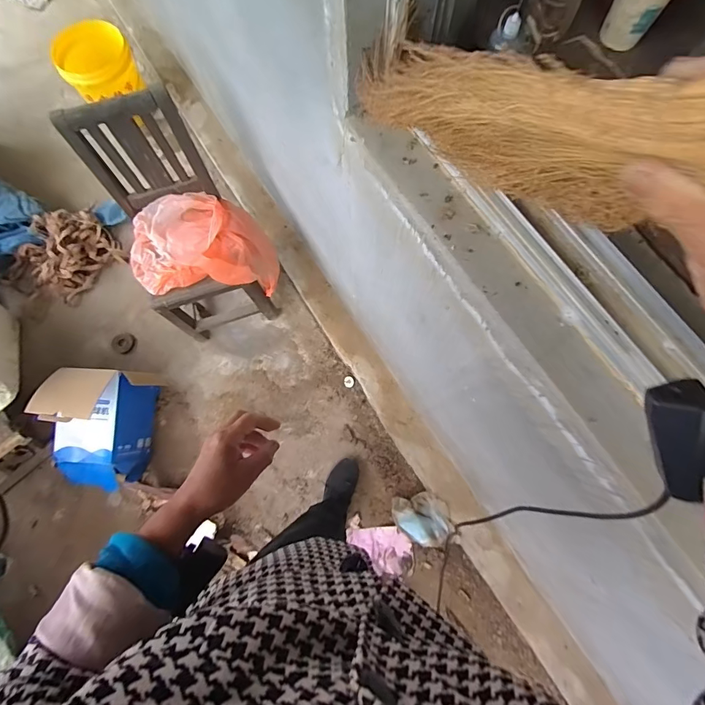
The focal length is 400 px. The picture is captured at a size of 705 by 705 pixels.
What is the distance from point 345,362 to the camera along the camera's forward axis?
1369mm

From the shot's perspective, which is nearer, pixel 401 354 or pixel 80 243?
pixel 401 354

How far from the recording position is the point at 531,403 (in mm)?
526

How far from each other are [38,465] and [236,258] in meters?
0.987

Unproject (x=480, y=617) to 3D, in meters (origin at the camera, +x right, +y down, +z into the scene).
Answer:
(0.382, 0.792, 1.192)

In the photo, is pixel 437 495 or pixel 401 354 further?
pixel 437 495

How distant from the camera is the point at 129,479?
4.177ft

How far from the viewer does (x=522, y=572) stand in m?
1.135

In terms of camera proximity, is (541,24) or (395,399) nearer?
(541,24)

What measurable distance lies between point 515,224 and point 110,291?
148.8 cm

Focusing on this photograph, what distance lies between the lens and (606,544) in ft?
1.945

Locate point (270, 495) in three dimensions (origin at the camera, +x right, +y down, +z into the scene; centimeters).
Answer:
(-26.5, 46.2, 129.4)

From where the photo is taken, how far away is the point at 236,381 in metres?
1.418

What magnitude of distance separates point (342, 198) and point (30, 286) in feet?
4.409

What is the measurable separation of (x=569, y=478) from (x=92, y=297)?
5.329ft

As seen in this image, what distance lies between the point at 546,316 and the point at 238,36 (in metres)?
0.769

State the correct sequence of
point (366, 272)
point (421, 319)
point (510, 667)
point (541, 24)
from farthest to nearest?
point (510, 667), point (366, 272), point (421, 319), point (541, 24)

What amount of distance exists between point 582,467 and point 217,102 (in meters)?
1.498

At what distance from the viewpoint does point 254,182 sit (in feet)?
4.922

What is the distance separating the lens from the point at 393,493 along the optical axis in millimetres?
1283

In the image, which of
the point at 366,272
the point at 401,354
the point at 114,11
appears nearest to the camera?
the point at 366,272

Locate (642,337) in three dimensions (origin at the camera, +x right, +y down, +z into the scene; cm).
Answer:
(32.9, -1.7, 45.2)

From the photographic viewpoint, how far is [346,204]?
75.5 cm
